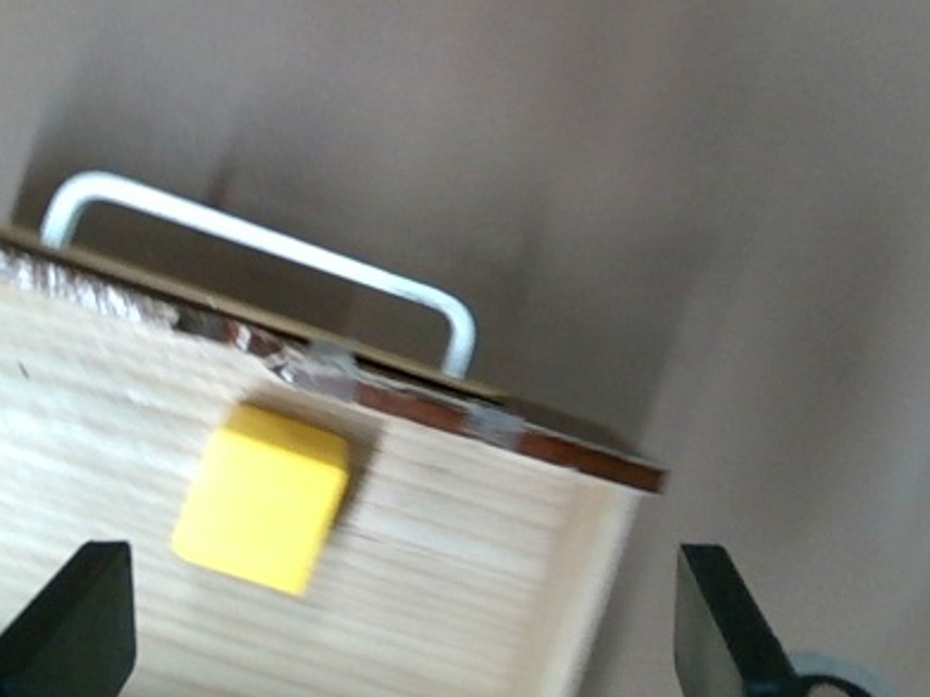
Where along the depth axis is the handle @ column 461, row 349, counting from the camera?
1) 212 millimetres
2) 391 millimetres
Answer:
2) 391 millimetres
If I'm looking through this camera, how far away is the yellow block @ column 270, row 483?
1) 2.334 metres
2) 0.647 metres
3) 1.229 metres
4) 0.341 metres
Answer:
4) 0.341 metres
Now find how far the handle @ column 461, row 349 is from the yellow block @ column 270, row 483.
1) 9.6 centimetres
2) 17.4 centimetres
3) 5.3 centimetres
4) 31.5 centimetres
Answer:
1) 9.6 centimetres
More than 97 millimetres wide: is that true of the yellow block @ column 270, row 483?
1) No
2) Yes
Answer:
1) No
